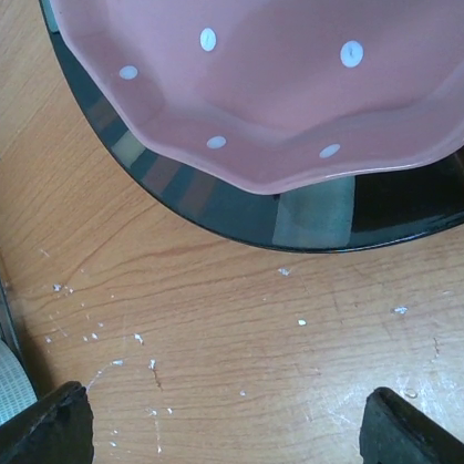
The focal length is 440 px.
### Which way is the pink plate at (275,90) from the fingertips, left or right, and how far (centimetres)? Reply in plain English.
The lateral shift required before the jaws line up with the pink plate at (275,90) is 1.4 centimetres to the right.

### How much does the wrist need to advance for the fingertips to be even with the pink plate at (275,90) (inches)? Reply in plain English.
The fingertips would come level with the pink plate at (275,90) after a forward move of 2.8 inches.

